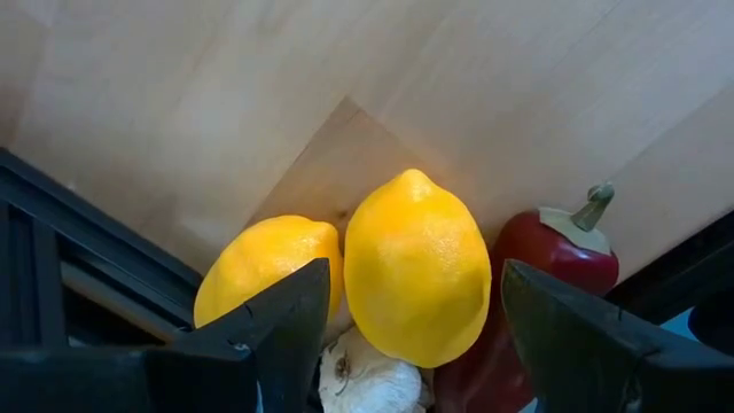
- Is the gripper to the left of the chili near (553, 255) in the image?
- yes
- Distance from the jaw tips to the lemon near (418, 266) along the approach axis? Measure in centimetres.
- The lemon near (418, 266) is 0.7 centimetres ahead.
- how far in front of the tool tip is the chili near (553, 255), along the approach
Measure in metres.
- 0.015 metres along the approach axis.
